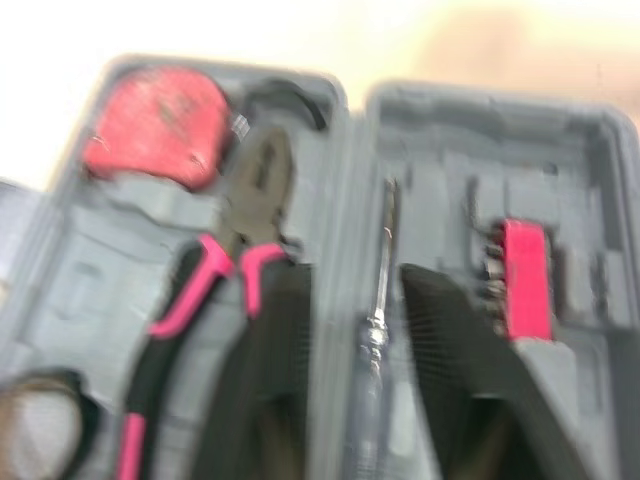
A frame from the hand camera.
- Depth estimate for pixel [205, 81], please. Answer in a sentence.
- The distance from the camera to pixel [205, 81] is 0.190 meters.
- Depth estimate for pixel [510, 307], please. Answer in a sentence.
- The distance from the camera to pixel [510, 307] is 0.148 meters.
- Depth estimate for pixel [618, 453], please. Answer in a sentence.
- The distance from the camera to pixel [618, 453] is 0.136 meters.
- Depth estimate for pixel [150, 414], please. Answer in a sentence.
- The distance from the camera to pixel [150, 414] is 0.136 meters.
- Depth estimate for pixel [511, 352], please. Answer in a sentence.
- The distance from the camera to pixel [511, 352] is 0.065 meters.
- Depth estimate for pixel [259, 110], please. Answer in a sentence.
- The distance from the camera to pixel [259, 110] is 0.193 meters.
